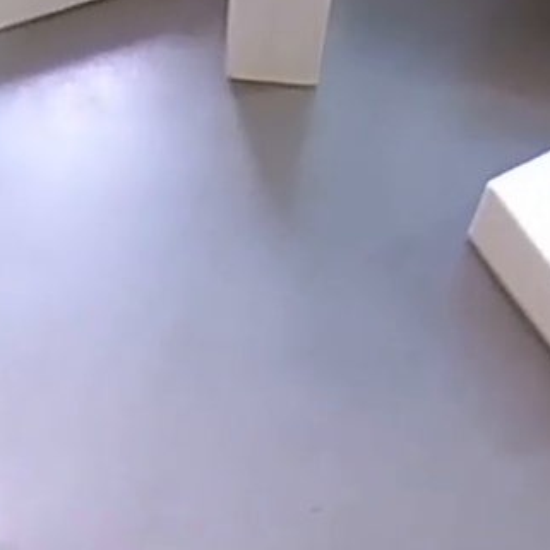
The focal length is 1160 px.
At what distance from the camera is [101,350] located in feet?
1.367

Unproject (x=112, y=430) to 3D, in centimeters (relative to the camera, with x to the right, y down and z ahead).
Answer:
(-5.7, 5.4, 40.1)

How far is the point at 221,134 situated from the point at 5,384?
0.134 meters

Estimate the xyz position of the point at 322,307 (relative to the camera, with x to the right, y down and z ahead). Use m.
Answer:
(0.017, 0.012, 0.433)

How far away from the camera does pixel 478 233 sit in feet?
1.440

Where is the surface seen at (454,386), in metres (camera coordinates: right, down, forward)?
(0.064, 0.040, 0.420)

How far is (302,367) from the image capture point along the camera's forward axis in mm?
420

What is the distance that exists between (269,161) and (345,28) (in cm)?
6.8

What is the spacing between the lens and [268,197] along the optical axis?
17.82 inches

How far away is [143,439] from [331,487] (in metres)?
0.067

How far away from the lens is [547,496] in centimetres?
40.5

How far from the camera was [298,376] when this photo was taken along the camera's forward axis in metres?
0.419

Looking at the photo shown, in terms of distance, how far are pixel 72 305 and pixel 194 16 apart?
14.1 cm

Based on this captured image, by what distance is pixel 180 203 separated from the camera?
45.0 cm

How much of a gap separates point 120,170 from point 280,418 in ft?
0.391

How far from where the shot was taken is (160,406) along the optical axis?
16.01 inches

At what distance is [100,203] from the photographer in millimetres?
448
